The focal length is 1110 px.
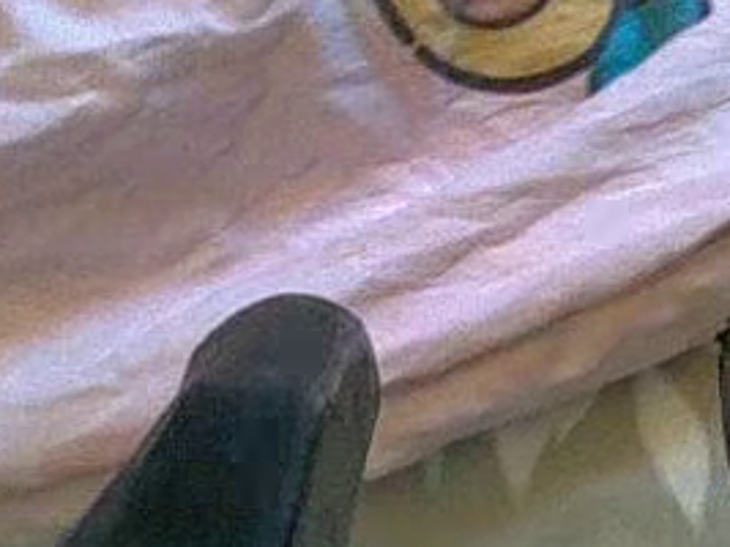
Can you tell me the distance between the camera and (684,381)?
21.3cm

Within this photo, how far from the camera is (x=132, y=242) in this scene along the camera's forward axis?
0.660ft

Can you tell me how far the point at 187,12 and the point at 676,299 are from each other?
9.9 cm

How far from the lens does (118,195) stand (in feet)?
0.655

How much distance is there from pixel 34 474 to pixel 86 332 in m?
0.028

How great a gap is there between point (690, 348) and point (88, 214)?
0.116 meters

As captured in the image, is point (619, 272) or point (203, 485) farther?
point (619, 272)

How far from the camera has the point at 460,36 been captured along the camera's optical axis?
20.5cm

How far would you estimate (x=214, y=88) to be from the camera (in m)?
0.194

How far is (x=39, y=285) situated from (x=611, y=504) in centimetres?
11.4

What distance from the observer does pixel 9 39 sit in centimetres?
19.2

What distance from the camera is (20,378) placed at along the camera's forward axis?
20.3 cm

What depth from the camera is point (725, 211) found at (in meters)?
0.190

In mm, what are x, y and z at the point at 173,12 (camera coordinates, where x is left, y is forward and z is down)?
(32, 189, -44)

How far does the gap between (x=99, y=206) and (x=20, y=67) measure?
0.027m

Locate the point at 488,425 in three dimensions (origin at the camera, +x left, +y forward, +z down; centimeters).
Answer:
(-2.3, 20.4, 2.8)

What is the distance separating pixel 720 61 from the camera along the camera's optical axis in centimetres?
20.3

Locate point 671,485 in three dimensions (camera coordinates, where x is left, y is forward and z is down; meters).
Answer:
(-0.059, 0.206, 0.041)

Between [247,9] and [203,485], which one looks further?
[247,9]

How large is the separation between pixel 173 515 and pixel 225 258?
0.136 metres
